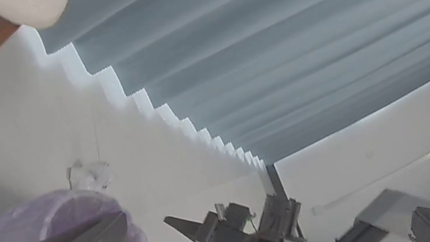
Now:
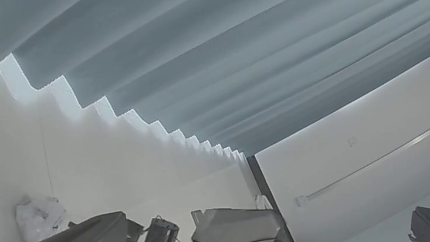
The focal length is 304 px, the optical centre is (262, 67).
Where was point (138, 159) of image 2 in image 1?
[170, 149]
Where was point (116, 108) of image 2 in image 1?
[154, 100]
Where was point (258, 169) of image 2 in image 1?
[277, 178]
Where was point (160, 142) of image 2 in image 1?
[189, 139]
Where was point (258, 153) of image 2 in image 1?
[278, 162]
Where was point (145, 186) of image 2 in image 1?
[175, 173]
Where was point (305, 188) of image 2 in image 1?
[322, 198]
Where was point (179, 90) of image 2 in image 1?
[210, 88]
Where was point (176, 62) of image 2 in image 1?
[210, 61]
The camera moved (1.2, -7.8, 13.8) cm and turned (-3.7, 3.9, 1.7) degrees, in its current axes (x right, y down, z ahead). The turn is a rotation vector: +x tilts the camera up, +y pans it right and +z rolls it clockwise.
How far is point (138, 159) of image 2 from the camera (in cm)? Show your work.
Match in image 1: (170, 149)
Lens distortion: too large to triangulate
Estimated depth ≈ 113.5 cm
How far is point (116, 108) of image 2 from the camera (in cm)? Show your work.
Match in image 1: (154, 100)
Lens distortion: too large to triangulate
Estimated depth ≈ 107.2 cm
